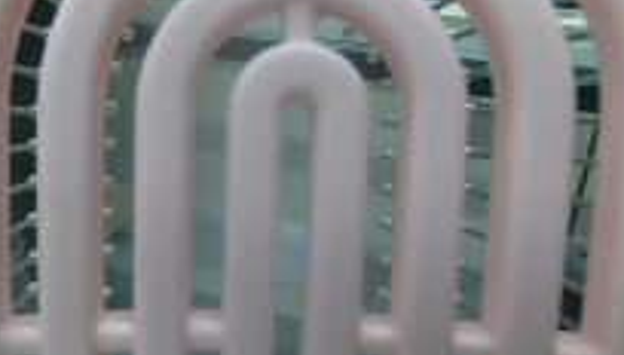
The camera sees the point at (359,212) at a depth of 7 centimetres.
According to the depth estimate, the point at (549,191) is 7 centimetres from the camera.
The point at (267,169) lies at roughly 7 centimetres from the camera.
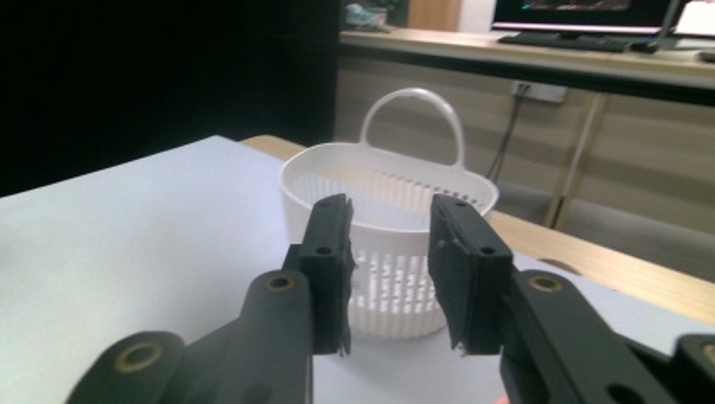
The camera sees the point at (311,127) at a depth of 158 centimetres.
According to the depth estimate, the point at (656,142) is 112 centimetres from the camera.
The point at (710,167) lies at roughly 106 centimetres from the camera.
